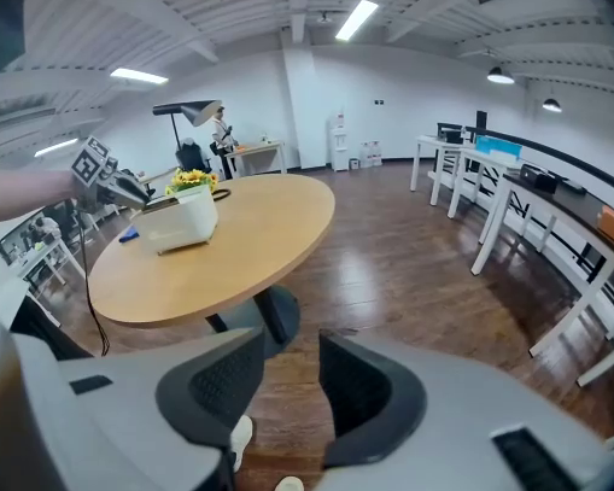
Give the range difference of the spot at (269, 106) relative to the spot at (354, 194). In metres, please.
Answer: 0.80 m.
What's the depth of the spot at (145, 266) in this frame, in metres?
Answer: 0.36 m.
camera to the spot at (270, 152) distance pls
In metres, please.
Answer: 3.65 m.
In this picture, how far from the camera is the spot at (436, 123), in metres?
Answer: 3.33 m.
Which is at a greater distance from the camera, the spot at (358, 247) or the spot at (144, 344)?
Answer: The spot at (358, 247).
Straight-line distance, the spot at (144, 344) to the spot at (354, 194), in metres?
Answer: 2.66 m.
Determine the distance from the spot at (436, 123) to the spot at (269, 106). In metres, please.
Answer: 3.84 m.
